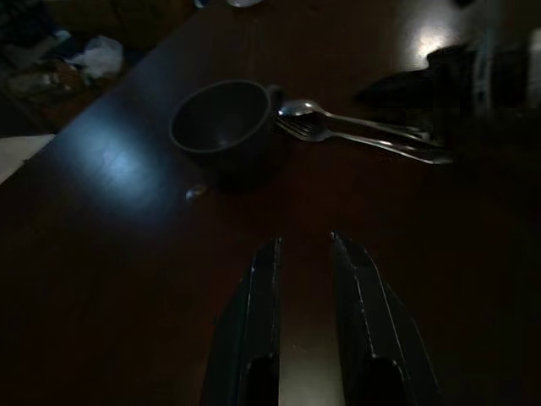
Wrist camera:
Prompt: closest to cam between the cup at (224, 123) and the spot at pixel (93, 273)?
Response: spot at pixel (93, 273)

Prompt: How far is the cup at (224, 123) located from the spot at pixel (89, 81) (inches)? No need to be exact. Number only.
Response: 47

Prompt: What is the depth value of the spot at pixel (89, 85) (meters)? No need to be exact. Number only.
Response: 1.30

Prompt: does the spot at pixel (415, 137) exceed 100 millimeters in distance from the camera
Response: yes

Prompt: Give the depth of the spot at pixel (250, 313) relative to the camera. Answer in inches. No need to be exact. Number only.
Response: 3

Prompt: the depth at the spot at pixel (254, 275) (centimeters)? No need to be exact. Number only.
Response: 9

